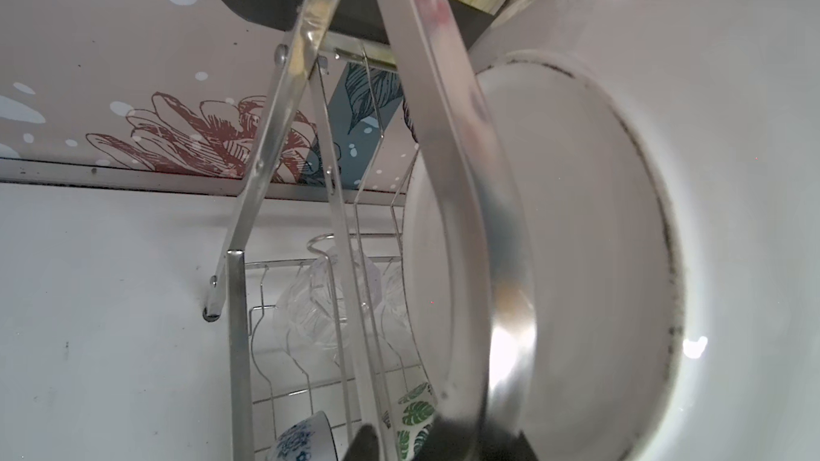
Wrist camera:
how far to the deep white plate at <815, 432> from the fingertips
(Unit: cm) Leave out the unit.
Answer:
7.4
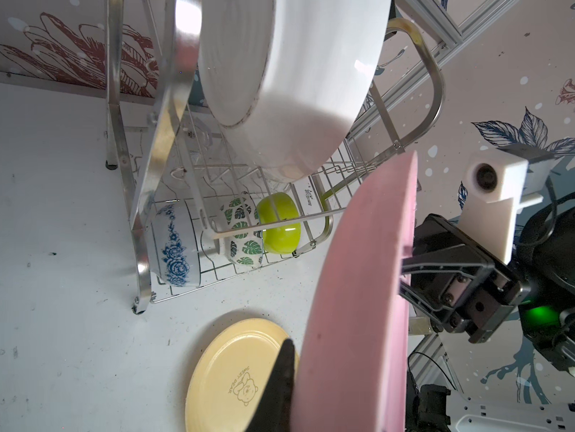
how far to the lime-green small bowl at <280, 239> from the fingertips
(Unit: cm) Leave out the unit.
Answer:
32.8
